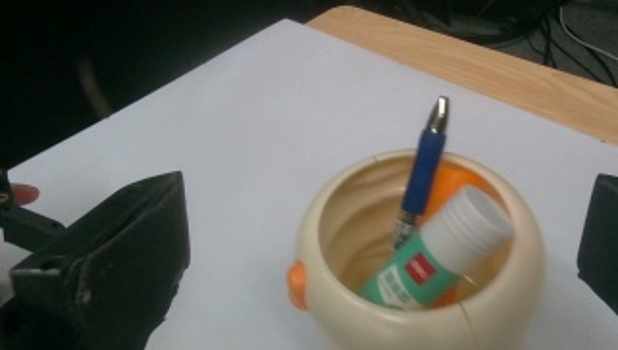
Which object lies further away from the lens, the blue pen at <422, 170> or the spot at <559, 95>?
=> The spot at <559, 95> is more distant.
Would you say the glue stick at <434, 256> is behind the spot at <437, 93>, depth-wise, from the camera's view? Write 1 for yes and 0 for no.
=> 0
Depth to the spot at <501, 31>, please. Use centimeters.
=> Estimated at 146.4 centimeters.
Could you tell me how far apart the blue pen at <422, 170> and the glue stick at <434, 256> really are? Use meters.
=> ~0.040 meters
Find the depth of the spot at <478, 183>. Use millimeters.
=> The depth is 179 millimeters.
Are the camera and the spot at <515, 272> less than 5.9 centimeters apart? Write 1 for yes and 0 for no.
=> 0
